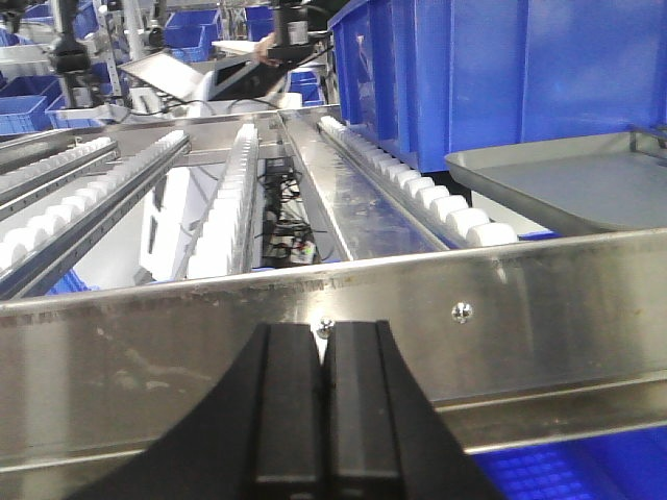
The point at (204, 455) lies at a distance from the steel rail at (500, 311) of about 17 cm.
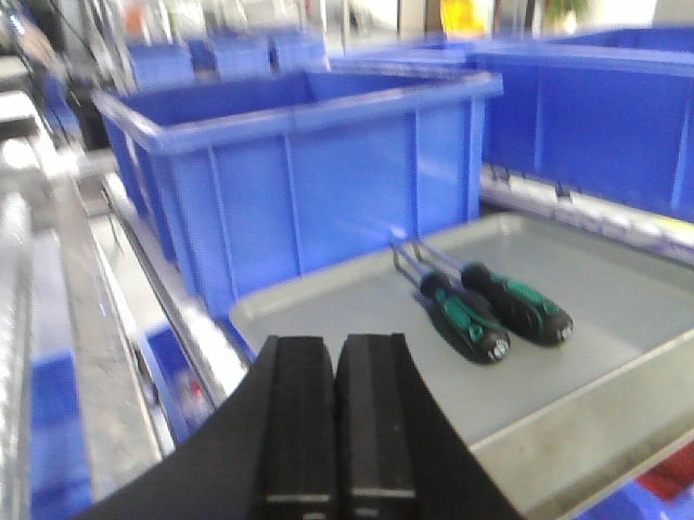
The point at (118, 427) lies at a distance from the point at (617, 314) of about 37 cm.
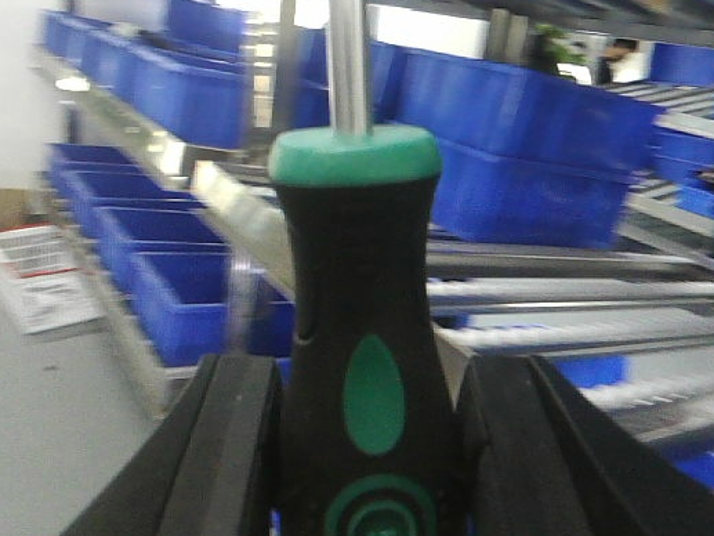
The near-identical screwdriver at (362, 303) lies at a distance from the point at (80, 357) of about 252 cm.
